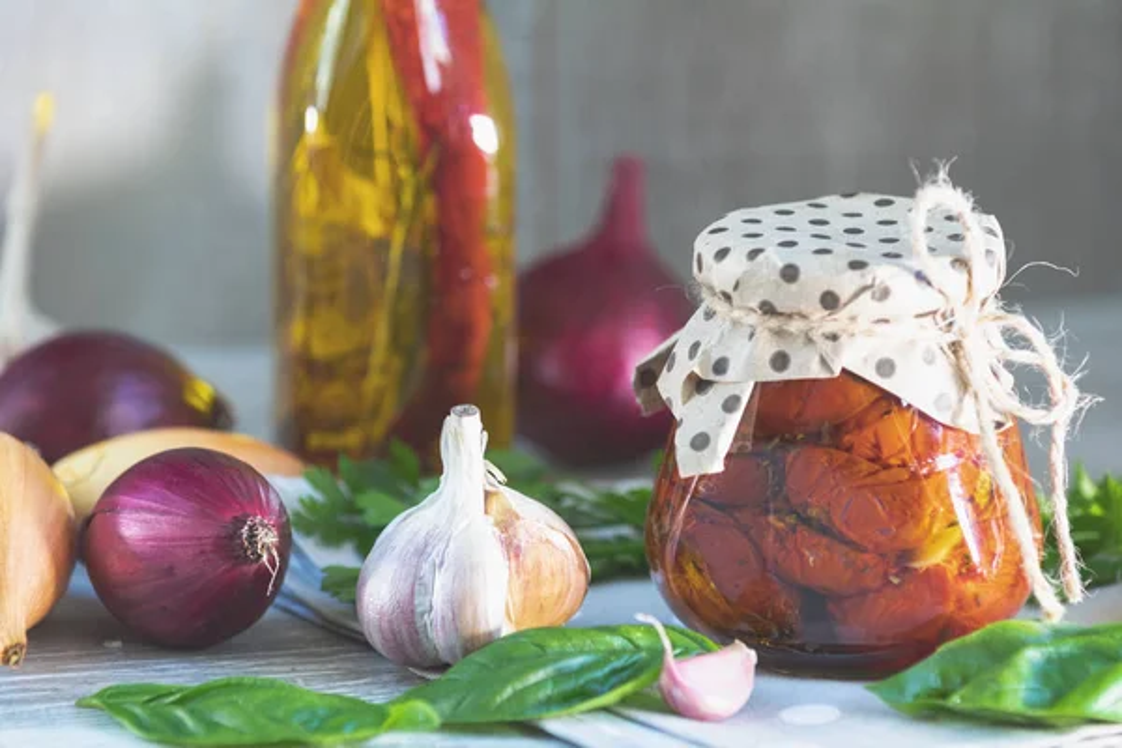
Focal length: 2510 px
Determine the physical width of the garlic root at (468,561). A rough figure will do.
45 mm.

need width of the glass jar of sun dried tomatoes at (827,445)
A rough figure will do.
74 mm.

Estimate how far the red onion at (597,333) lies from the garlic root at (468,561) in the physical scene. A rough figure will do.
310 mm.

